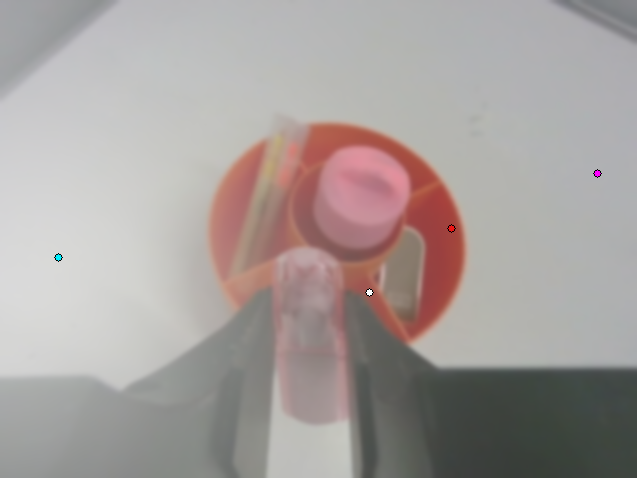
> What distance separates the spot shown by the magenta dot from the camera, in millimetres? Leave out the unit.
423
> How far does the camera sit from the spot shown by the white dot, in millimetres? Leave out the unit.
245
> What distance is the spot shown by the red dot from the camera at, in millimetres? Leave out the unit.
275
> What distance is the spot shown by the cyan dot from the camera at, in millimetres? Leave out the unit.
326
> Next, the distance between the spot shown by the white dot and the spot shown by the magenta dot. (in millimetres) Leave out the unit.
314
